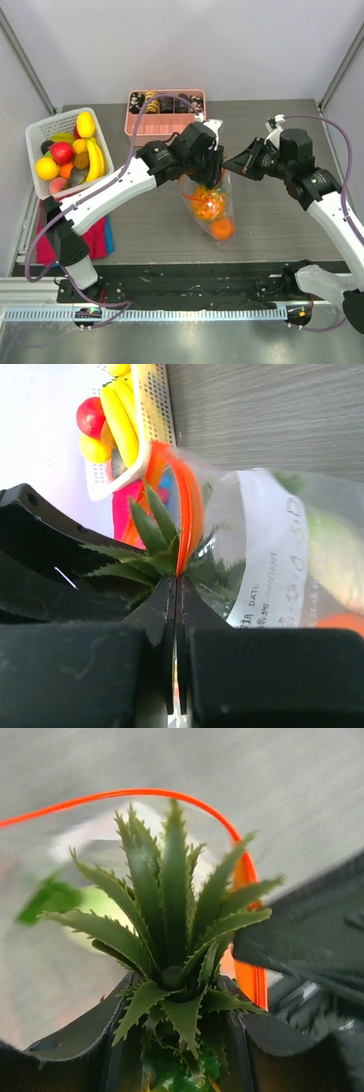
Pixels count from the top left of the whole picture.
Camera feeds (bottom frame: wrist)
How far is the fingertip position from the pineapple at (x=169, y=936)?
About 4.2 cm from the pineapple at (x=169, y=936).
